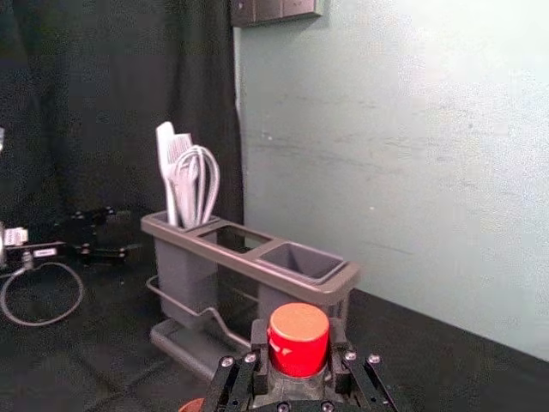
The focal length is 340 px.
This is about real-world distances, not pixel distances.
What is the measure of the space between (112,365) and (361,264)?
63.7 centimetres

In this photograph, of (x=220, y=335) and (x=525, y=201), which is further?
(x=525, y=201)

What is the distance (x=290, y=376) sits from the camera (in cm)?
14.0

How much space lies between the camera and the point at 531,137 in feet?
1.95

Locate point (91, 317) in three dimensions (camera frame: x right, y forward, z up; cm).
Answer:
(-24.6, 45.2, -14.9)

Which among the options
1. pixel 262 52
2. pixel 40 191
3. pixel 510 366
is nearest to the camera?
pixel 510 366

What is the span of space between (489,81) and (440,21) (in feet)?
0.48

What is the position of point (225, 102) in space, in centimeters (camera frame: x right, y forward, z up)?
(-13.9, 96.3, 29.7)

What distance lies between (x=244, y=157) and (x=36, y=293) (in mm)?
663

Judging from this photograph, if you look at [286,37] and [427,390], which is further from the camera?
[286,37]

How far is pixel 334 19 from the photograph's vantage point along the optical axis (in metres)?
0.76

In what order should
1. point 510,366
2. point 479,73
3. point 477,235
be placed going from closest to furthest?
point 510,366 < point 479,73 < point 477,235

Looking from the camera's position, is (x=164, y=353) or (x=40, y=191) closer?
(x=164, y=353)

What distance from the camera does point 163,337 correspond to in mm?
396

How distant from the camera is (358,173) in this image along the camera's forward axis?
81.3 cm

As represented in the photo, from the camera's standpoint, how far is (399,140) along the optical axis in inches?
28.96

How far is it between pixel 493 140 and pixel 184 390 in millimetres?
659

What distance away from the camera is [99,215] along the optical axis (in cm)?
47.5

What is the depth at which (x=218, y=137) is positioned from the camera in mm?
986

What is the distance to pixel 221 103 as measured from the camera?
0.96m

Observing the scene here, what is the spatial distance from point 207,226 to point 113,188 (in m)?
0.67

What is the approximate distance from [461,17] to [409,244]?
1.524ft

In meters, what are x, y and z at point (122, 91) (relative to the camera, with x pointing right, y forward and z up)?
(-0.379, 0.839, 0.289)
